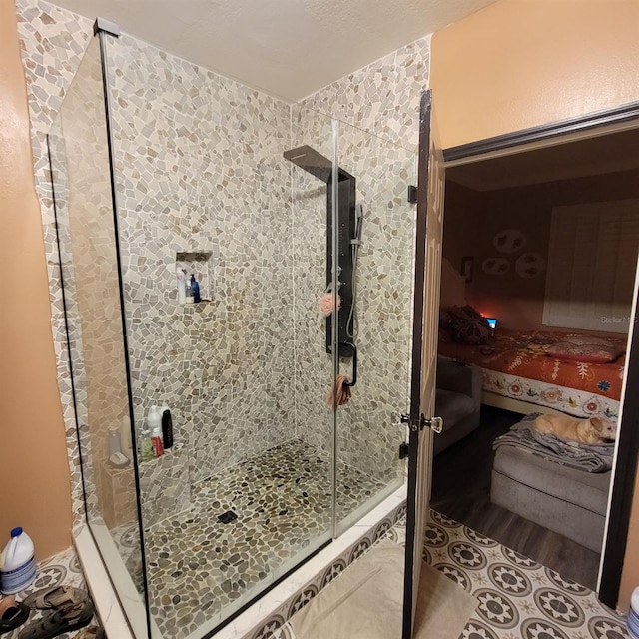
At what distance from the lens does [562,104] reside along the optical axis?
134 centimetres

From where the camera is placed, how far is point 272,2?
150cm

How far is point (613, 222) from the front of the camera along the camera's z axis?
3.97 meters

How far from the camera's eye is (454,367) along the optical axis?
3.18 m

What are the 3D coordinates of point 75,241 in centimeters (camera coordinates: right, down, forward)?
(-107, -34, 150)

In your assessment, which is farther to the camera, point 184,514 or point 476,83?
point 184,514

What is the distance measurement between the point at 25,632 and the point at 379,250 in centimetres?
239

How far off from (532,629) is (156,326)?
2.25 meters

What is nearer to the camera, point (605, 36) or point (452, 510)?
point (605, 36)

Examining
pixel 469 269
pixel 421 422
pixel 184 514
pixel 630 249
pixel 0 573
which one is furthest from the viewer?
pixel 469 269

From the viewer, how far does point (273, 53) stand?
1874mm

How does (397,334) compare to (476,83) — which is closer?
(476,83)

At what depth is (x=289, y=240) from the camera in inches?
100

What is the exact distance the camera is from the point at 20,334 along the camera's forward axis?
1.55 metres

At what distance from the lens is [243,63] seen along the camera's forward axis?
77.5 inches

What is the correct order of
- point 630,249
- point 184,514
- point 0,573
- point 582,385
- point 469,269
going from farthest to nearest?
point 469,269 > point 630,249 > point 582,385 > point 184,514 > point 0,573

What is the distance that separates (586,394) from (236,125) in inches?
134

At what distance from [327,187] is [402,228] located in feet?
1.83

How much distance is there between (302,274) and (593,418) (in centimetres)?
213

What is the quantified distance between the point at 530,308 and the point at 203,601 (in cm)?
477

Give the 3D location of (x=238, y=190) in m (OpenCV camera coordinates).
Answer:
(-0.53, -0.84, 2.21)

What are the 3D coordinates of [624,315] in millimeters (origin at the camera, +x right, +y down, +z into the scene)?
(3460, -51, 3863)

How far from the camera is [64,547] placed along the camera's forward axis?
1724 millimetres
